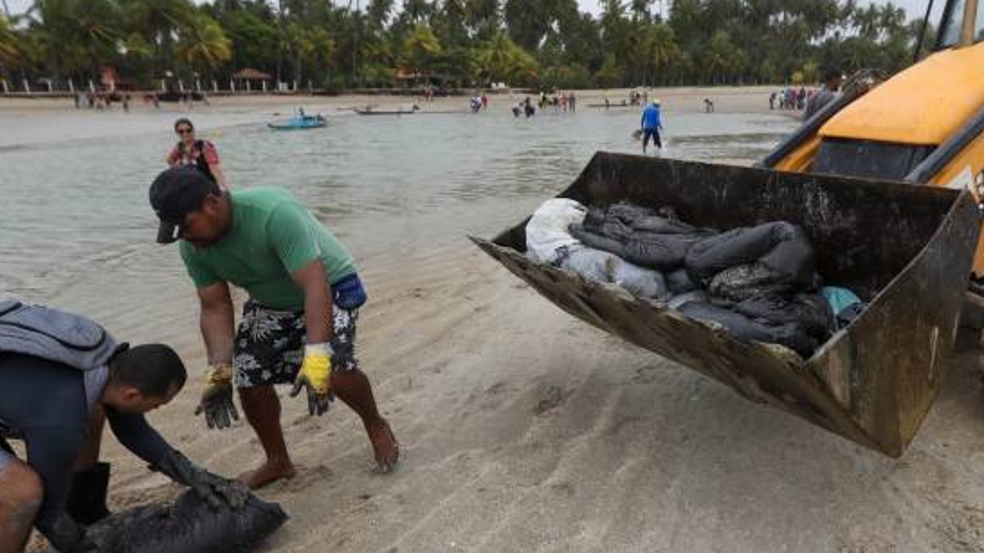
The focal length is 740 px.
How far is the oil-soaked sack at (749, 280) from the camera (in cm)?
327.9
